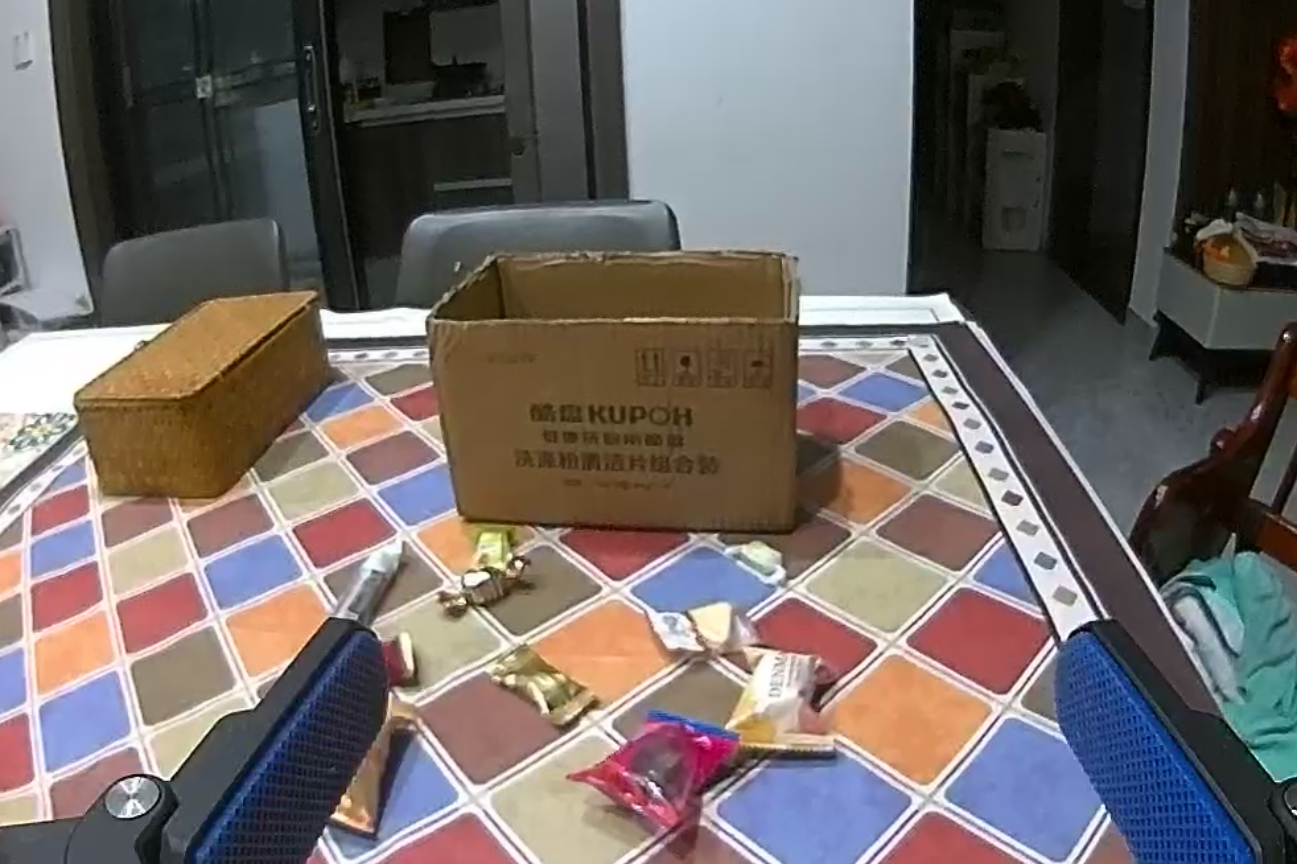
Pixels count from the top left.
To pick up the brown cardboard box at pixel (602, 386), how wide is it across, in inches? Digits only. 8.9
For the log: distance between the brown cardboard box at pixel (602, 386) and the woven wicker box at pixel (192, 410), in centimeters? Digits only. 35.0
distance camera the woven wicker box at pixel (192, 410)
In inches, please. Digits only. 21.4
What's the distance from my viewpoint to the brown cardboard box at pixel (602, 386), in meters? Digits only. 0.489
